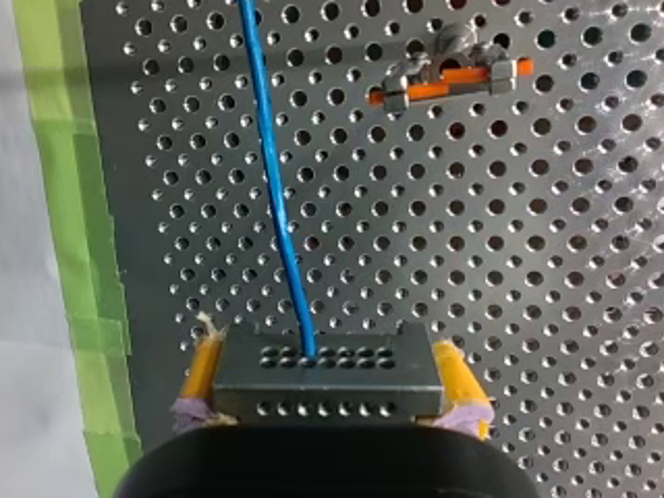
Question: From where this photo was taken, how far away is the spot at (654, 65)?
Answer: 289 mm

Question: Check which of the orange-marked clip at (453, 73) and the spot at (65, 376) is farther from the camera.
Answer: the spot at (65, 376)

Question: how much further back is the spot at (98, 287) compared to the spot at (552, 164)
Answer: 81 mm

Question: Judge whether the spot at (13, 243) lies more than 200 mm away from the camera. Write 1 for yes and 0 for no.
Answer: 1

